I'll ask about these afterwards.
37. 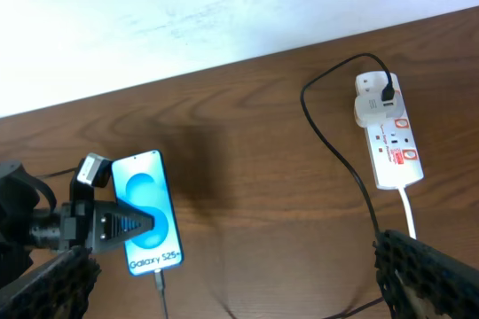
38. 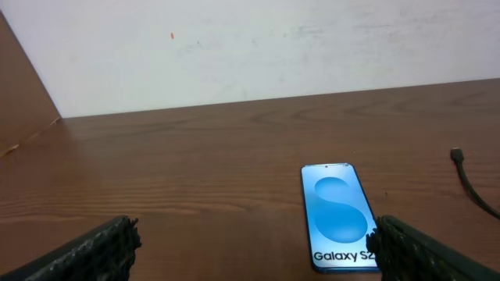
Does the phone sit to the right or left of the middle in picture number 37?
Left.
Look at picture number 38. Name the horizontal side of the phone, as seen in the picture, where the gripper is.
Left.
